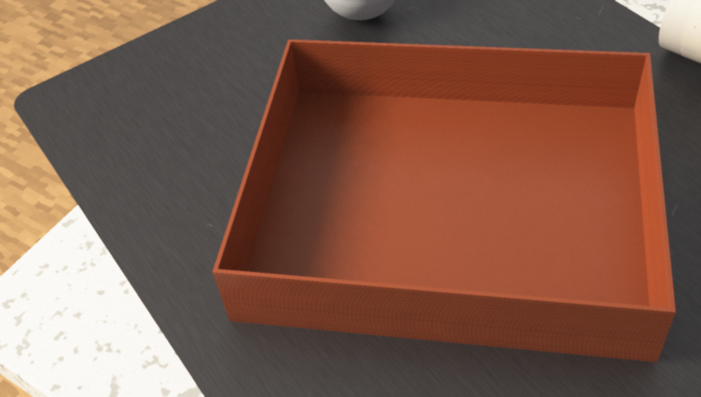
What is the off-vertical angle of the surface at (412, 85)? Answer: ~0°
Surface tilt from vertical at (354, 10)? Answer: ~15°
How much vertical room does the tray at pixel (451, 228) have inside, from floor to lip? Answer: ~1.7 inches
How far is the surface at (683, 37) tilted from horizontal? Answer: ~86°
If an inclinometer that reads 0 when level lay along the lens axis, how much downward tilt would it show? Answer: ~49°
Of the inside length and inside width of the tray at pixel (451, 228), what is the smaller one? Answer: ~7.1 inches
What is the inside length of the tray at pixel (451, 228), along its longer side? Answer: ~8.6 inches
